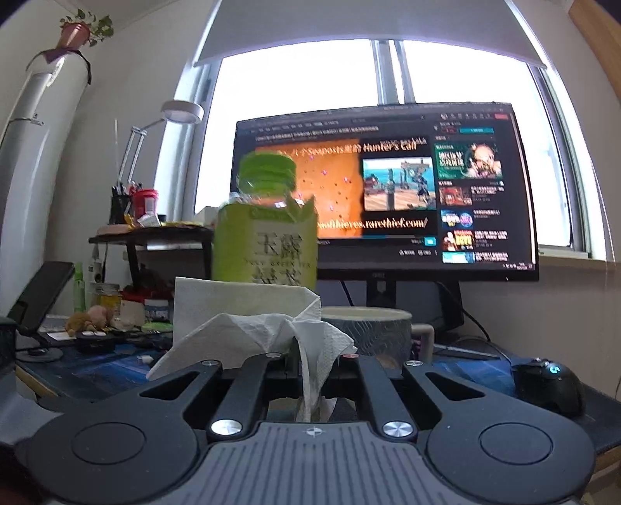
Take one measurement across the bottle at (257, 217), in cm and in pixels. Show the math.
Physical span ≈ 6.1 cm
Edge pixels: (218, 213), (316, 223)
Span in the image = √((316 - 218)² + (223 - 213)²) = 99 px
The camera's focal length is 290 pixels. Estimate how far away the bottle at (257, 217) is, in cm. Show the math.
Distance from the camera = focal length × physical span / span in the image = 290 × 6.1 / 99 = 17.9 cm
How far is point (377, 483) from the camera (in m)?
0.039
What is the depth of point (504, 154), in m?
0.400
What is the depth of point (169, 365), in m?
0.113
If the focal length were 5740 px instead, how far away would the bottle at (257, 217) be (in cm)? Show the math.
Distance from the camera = focal length × physical span / span in the image = 5740 × 6.1 / 99 = 353.7 cm
